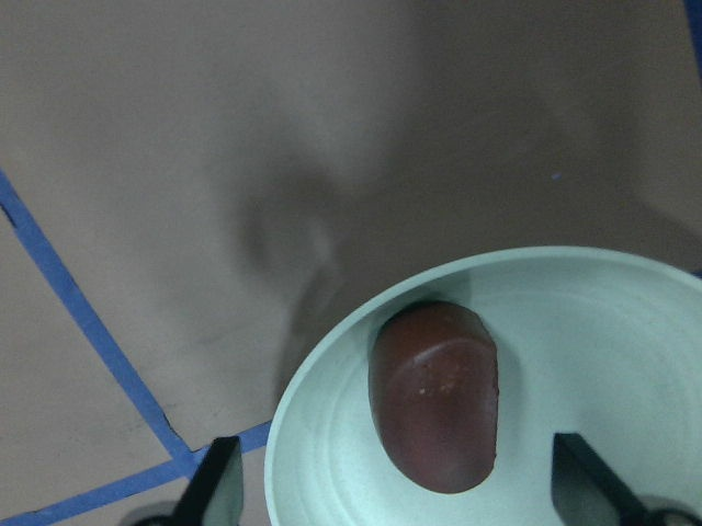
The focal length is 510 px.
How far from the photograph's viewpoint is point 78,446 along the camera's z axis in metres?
0.225

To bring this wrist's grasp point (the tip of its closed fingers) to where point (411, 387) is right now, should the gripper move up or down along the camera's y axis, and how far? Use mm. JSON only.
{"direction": "up", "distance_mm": 19}

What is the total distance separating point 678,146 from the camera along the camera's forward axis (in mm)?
171

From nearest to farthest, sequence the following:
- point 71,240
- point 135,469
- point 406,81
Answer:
point 406,81, point 71,240, point 135,469

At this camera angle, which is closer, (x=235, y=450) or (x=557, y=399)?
(x=235, y=450)

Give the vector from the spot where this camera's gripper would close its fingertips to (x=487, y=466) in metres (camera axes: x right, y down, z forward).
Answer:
(0.033, 0.011, 0.012)

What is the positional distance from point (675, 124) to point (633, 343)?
80 millimetres

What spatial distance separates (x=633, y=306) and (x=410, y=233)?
0.085 meters

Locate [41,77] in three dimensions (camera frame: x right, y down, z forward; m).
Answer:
(-0.107, -0.063, 0.172)

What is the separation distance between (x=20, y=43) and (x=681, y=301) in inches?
9.50

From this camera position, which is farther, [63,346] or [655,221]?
[63,346]

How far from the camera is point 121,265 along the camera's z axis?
19.4 cm

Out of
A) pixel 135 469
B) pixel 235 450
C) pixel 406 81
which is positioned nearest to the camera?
pixel 235 450

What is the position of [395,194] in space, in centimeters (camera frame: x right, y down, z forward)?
(1.4, -2.4, 18.1)

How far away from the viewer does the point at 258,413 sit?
8.48 inches

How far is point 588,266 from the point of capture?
0.565 ft

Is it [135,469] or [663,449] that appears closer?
[663,449]

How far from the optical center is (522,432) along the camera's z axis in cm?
20.8

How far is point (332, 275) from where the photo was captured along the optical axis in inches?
7.58

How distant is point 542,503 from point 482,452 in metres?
0.077

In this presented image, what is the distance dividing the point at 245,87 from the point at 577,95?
0.110 meters

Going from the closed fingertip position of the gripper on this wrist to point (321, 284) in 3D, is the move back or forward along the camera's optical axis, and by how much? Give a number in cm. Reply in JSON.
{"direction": "forward", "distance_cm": 3.3}

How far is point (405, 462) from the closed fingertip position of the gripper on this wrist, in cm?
1.3

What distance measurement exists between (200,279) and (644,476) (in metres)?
0.200

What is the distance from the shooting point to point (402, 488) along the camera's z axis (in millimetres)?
219

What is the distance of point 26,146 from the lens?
7.09 inches

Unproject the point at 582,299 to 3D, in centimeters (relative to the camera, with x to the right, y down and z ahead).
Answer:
(8.3, 1.4, 18.6)
